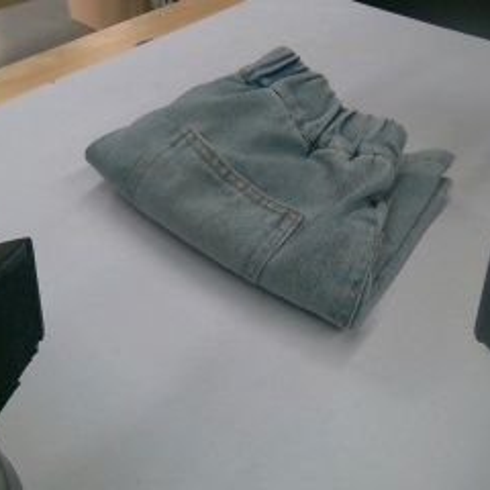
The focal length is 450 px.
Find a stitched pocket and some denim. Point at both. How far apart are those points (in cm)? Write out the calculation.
Stitched pocket: pixel (186, 188), depth ≈ 25.6 cm
Denim: pixel (272, 174), depth ≈ 26.4 cm
Gap in the image plane ≈ 5.1 cm
Depth gap = 26.4 - 25.6 = 0.8 cm
Straight-line distance = √(gap in the image plane² + depth gap²) = √(5.1² + 0.8²) = 5.2 cm
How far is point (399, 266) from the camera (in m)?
0.27
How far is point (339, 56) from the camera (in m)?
0.47
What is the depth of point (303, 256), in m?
0.23
